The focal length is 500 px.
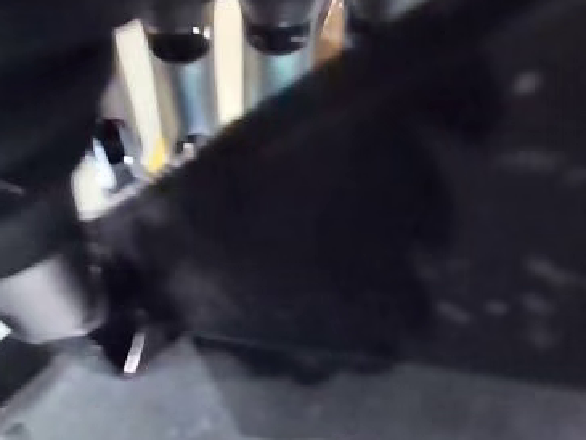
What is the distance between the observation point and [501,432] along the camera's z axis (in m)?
0.072

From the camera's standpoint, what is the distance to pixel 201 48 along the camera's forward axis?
0.371 feet

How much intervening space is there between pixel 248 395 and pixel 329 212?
50 mm

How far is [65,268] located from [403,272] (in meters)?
0.061

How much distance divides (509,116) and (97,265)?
0.092m

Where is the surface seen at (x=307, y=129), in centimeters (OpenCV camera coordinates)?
(0.2, -1.2, 7.1)

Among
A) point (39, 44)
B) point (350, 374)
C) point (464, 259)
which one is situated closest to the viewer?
point (39, 44)

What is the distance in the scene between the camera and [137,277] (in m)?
0.123

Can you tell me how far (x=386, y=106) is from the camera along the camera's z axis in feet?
0.212

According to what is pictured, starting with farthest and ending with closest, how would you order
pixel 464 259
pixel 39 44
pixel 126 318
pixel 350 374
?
1. pixel 126 318
2. pixel 350 374
3. pixel 464 259
4. pixel 39 44

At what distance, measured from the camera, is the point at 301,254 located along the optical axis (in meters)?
0.087

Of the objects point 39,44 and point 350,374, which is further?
point 350,374

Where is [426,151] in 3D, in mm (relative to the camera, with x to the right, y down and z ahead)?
(15, -8, 65)

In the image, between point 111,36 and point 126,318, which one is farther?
point 126,318

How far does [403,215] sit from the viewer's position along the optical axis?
0.235 ft

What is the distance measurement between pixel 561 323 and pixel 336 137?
0.116ft

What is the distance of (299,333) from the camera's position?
103 millimetres

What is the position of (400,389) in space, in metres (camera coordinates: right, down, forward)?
(0.018, 0.030, 0.091)

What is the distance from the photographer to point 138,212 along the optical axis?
10.6cm

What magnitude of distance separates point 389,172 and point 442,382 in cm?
3.6

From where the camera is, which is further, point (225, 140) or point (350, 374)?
point (350, 374)

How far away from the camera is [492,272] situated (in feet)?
0.226
